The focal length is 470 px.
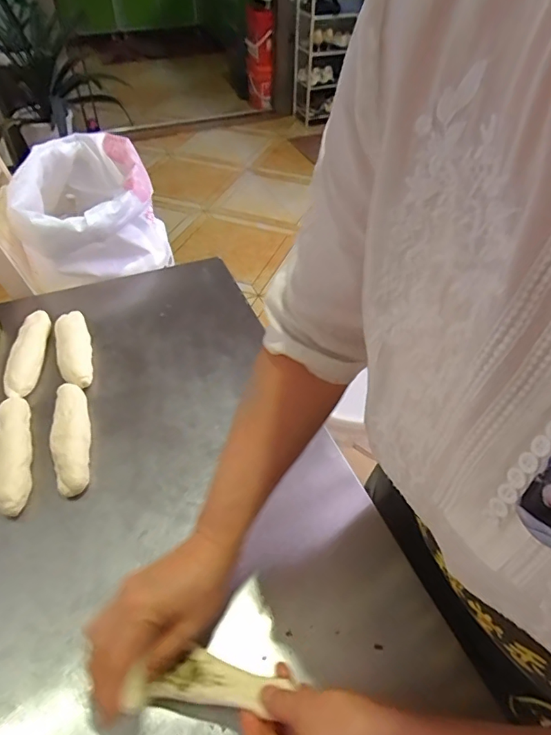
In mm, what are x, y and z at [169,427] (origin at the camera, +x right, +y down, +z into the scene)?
(-132, 74, 585)

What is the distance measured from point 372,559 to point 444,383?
0.397 metres

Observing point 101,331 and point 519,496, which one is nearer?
point 519,496

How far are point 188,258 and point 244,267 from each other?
0.848 feet

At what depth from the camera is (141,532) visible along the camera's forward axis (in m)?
0.490

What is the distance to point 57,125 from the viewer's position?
7.478ft

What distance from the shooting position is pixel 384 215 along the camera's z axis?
0.258 m

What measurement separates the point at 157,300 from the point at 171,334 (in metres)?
0.092

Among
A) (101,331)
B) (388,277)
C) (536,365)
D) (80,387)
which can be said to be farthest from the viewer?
(101,331)

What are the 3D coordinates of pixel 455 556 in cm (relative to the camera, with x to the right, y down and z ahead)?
(10.6, 11.2, 27.8)

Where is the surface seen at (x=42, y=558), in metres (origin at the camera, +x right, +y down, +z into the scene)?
(-0.235, 0.192, 0.470)

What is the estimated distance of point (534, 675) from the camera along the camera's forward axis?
0.356m

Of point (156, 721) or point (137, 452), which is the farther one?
point (137, 452)

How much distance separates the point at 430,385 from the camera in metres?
0.262

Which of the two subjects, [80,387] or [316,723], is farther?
[80,387]

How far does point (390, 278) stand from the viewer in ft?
0.908

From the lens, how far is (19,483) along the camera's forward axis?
1.662 feet

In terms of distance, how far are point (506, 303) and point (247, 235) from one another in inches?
84.01

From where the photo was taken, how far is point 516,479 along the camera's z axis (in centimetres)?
22.9

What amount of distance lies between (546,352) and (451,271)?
5.9 cm

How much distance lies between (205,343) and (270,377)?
0.299 metres

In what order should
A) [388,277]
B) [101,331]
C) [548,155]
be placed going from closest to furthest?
[548,155]
[388,277]
[101,331]

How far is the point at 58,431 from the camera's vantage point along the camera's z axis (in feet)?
1.774
